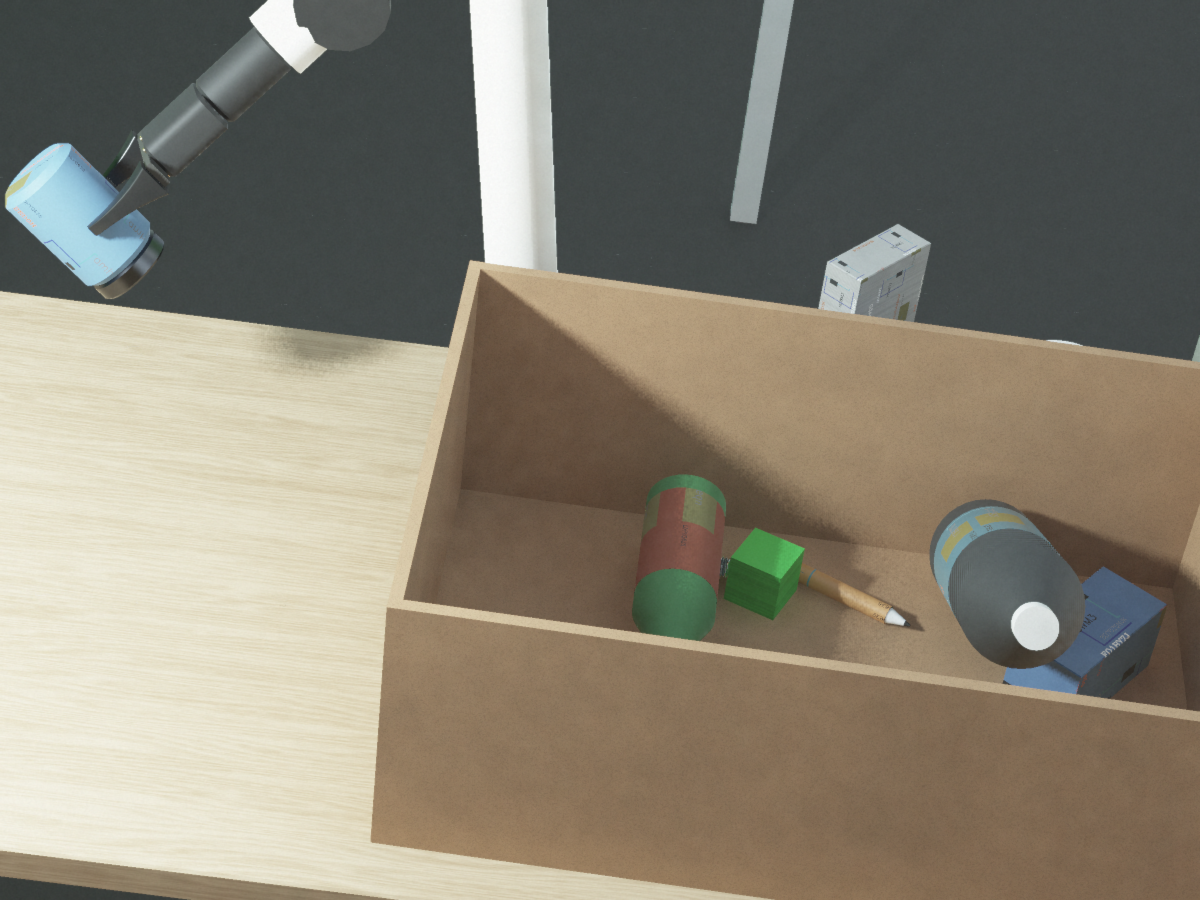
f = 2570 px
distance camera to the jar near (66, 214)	1.94 m
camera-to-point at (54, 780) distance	1.80 m
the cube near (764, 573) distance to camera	1.98 m
